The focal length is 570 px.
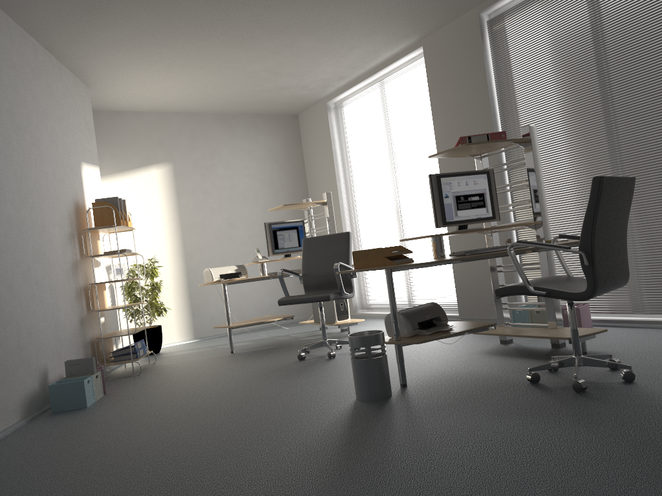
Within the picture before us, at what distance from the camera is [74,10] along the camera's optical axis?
4.45m

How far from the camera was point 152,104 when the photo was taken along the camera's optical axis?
23.2ft

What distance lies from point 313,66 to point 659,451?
17.6 feet

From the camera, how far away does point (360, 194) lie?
7625 millimetres

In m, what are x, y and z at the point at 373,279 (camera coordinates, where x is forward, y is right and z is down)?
(7.37, 0.55, 0.40)

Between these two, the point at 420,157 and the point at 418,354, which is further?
the point at 420,157

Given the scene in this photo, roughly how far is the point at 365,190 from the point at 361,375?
14.3 feet

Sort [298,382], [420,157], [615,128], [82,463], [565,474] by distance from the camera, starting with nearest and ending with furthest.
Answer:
[565,474], [82,463], [298,382], [615,128], [420,157]

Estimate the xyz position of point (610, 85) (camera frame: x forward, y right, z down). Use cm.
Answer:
(443, 216, -126)

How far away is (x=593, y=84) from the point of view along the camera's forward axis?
454 cm

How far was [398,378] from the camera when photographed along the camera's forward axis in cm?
368

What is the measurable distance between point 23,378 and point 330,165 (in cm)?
490

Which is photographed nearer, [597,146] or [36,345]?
[36,345]

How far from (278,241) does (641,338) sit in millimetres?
3673

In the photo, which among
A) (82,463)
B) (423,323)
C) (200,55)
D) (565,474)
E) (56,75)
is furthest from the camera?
(200,55)

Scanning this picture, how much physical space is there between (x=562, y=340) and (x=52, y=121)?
4.53m

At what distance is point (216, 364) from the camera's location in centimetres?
523

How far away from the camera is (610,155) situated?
448cm

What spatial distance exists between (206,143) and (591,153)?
4895 mm

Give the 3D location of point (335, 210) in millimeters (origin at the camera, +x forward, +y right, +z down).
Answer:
(7838, 66, -517)

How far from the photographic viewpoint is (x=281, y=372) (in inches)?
174

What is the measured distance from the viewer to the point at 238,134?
26.0 ft

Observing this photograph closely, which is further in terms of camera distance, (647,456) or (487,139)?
(487,139)
